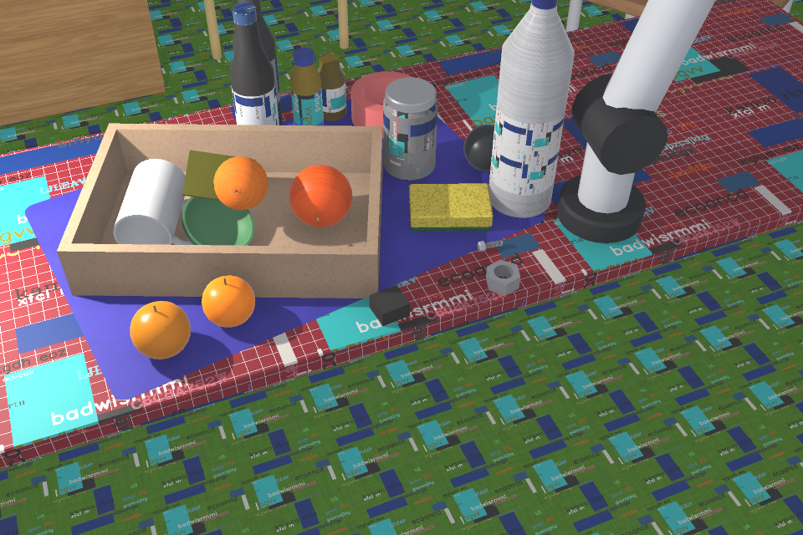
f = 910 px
distance camera to the jar at pixel 410,129	1.23m.
the point at 365,420/the bottle at pixel 306,89 closer to camera	The bottle at pixel 306,89.
the bolt at pixel 488,245 observed depth	1.19m.
